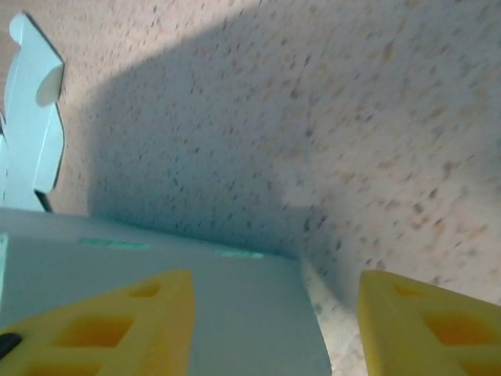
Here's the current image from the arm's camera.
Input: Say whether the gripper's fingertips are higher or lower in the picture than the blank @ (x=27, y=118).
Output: Lower
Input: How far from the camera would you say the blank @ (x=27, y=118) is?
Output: About 44.3 cm
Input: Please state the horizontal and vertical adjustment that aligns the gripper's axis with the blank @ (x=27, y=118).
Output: 26.5 cm to the left, 10.5 cm down
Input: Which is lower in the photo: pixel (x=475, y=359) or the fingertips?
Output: Pixel (x=475, y=359)
